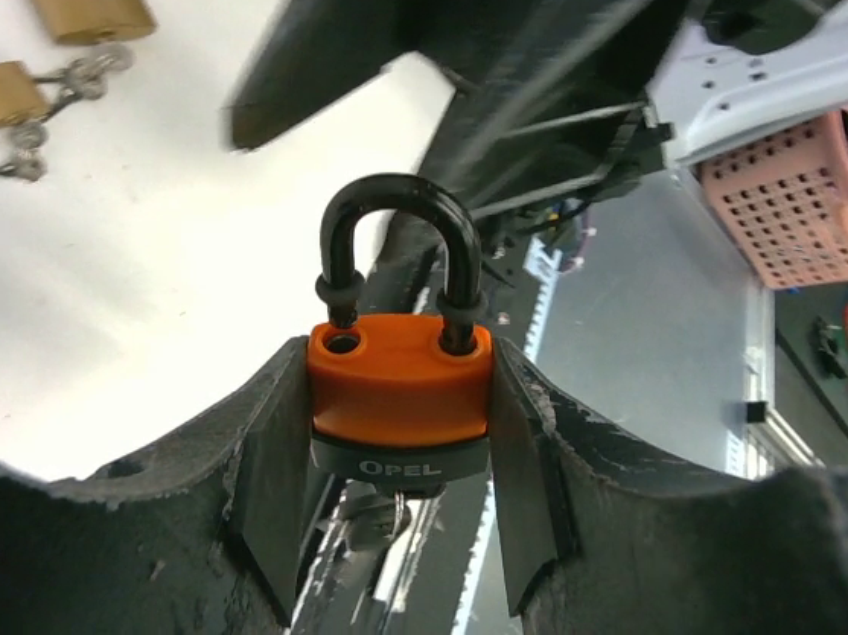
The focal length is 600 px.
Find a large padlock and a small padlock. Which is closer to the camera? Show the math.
Large padlock: at (398, 382), depth ≈ 12.3 cm
Small padlock: at (2, 93), depth ≈ 28.1 cm
Compare the depths: 12.3 < 28.1
Answer: large padlock
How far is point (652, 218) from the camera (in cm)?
70.9
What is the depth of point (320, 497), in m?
0.355
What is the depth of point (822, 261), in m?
0.806
